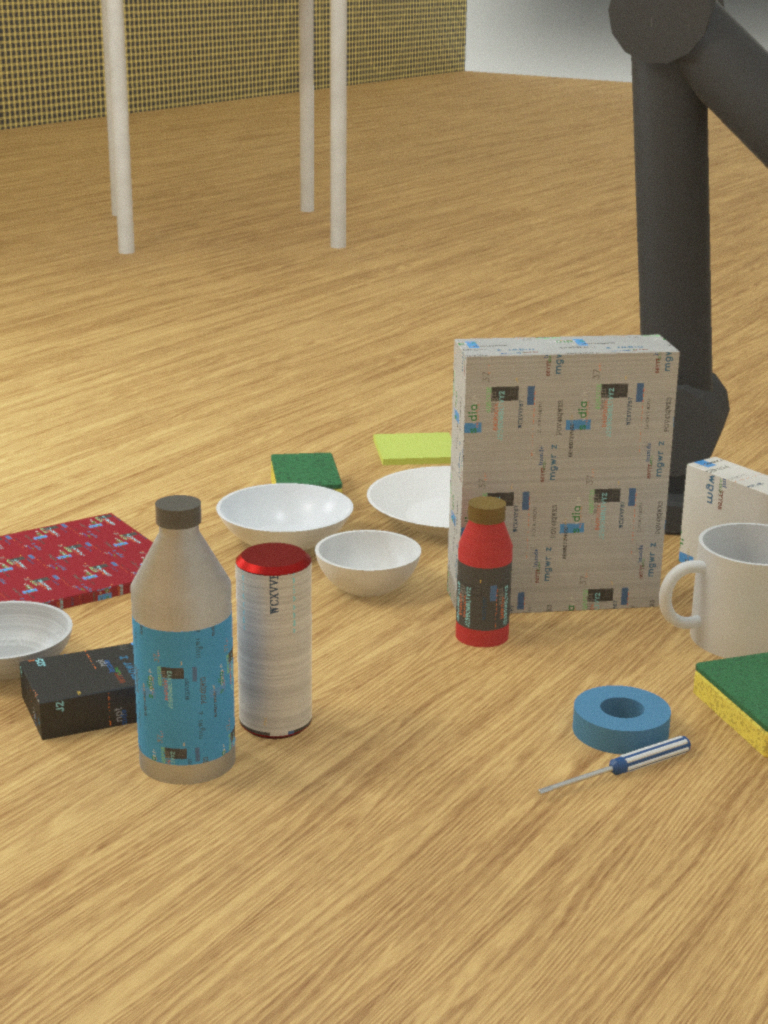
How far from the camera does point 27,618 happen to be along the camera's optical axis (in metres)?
1.237

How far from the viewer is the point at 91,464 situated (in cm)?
165.1

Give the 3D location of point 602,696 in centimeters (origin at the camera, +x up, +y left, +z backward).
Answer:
(-13.5, -16.0, -112.6)

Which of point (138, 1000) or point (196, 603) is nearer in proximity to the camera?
point (138, 1000)

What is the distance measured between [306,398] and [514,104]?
3.440 metres

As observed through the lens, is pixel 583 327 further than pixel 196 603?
Yes

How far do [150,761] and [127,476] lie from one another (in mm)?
620

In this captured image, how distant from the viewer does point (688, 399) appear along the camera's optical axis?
1.434 m

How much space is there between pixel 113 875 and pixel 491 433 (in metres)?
0.488

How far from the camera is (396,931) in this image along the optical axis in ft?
2.922

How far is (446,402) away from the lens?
1.883m

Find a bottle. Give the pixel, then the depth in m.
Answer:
(484,575), 1.220 m

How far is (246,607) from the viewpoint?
1065 mm

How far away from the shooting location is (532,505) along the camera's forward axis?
1.271 meters

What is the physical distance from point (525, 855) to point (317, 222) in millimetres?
2203

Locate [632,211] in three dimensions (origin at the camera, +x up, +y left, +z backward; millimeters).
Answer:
(622, -515, -3174)

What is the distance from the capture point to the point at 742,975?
33.74 inches

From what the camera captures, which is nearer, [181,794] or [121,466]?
[181,794]

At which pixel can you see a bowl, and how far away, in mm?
(368, 556), 1381 mm
